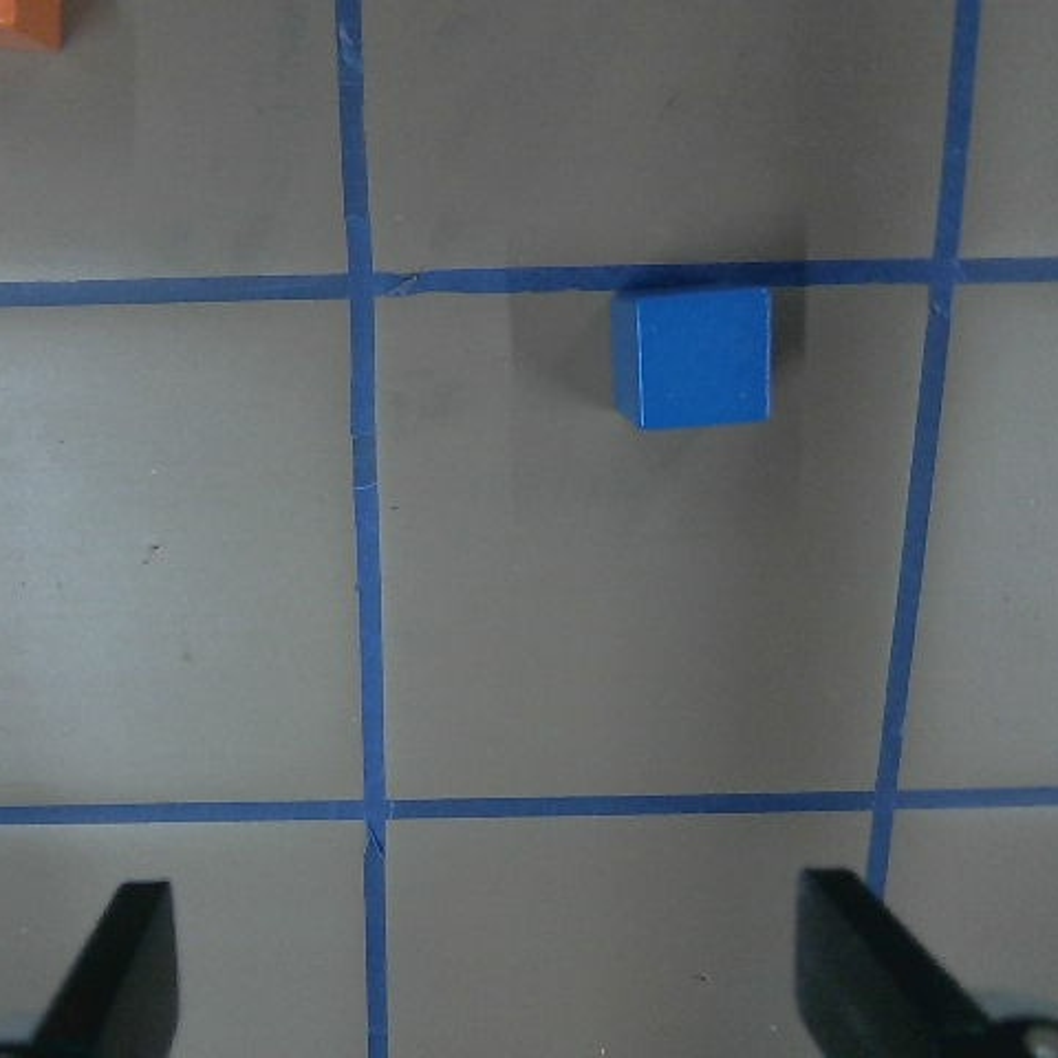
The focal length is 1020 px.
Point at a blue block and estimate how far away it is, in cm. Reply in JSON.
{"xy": [691, 347], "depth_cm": 37.6}
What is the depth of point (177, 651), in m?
0.46
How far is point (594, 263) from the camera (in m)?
0.42
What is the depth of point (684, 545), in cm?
44.7
